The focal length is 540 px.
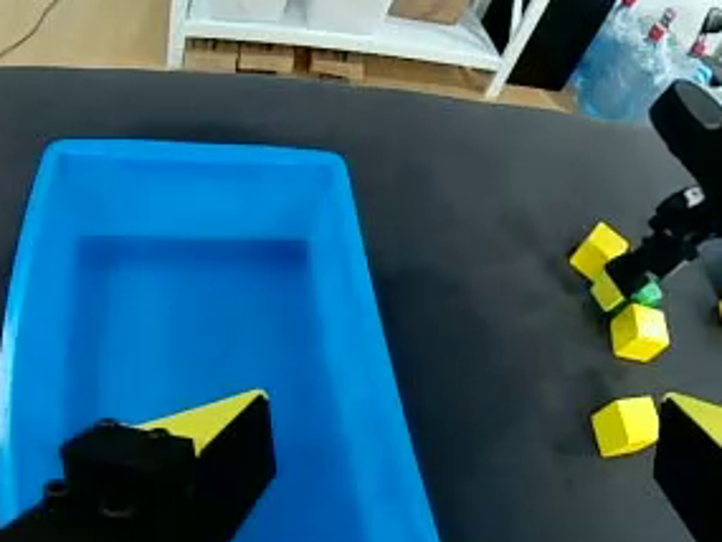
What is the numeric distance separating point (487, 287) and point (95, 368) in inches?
10.10

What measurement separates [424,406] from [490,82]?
5.644ft

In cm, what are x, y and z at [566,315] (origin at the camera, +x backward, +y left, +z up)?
(-36.4, -14.6, -3.4)

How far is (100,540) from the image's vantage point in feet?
0.199

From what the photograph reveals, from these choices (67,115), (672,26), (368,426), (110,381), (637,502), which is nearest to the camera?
(368,426)

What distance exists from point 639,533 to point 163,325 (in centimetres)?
31.0

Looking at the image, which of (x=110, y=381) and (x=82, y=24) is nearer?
(x=110, y=381)

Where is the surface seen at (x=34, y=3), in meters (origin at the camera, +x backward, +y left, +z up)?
(-1.486, 1.236, 0.882)

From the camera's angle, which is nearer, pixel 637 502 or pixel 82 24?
pixel 637 502

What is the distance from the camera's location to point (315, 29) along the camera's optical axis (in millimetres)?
1497

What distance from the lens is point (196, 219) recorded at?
307mm

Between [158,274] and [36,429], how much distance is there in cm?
12.3

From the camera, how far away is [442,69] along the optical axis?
1.826 metres

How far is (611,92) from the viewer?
1771 millimetres

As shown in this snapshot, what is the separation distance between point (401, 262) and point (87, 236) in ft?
0.674

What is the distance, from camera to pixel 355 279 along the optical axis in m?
0.253

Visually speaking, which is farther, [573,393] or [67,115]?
[67,115]

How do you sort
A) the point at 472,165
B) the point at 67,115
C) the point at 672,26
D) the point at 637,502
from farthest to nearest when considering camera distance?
the point at 672,26 > the point at 472,165 > the point at 67,115 > the point at 637,502

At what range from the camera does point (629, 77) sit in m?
1.674

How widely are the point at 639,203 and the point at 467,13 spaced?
162.2 centimetres

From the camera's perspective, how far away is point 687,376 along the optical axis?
1.175 ft

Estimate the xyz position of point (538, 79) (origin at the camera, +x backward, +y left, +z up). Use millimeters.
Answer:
(-1903, -680, 746)

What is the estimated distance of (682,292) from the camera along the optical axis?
16.21 inches
